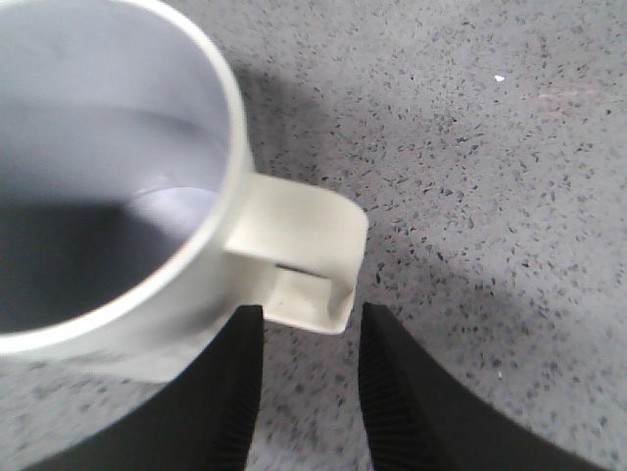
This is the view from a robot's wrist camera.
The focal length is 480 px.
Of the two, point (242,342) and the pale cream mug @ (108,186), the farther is the pale cream mug @ (108,186).
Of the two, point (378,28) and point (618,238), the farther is point (378,28).
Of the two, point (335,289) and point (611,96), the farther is point (611,96).
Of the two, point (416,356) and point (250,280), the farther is point (250,280).
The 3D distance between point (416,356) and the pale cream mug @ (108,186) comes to 5.4 inches.
